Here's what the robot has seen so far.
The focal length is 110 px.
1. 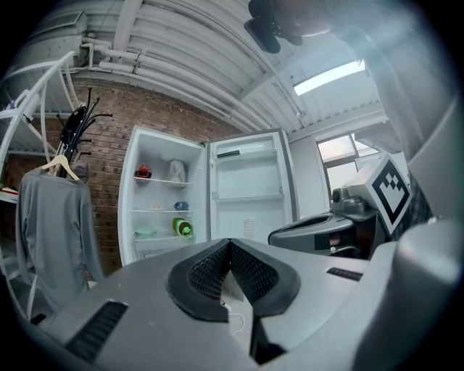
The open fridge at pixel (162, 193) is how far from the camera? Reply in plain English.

Roughly 0.86 meters.

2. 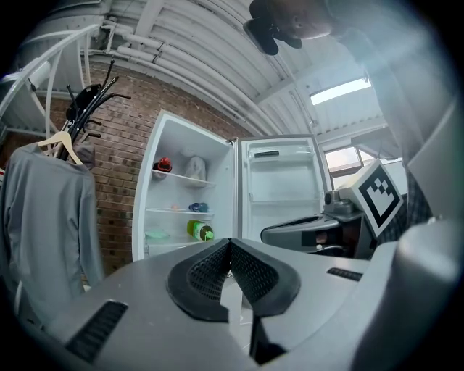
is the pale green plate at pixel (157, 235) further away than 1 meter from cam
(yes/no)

No.

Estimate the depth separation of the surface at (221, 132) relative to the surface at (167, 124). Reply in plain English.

Depth difference is 1.03 meters.

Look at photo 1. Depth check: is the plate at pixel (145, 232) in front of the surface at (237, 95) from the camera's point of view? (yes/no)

Yes.

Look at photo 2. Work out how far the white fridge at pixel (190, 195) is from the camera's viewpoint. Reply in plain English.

It's roughly 0.88 meters from the lens.

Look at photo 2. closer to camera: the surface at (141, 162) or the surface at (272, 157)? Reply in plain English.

Should be the surface at (272, 157).

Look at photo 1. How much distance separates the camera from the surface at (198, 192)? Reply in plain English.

Somewhere near 0.72 meters.

